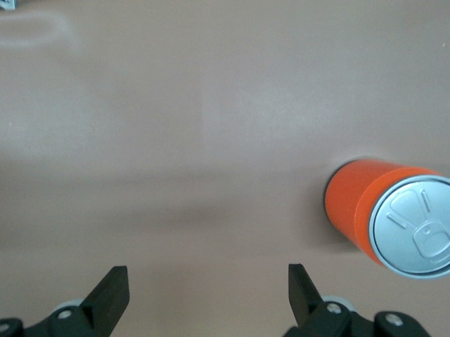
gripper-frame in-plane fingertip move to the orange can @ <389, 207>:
Right: 0.26 meters, down: 0.03 meters.
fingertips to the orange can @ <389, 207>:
0.36 meters.
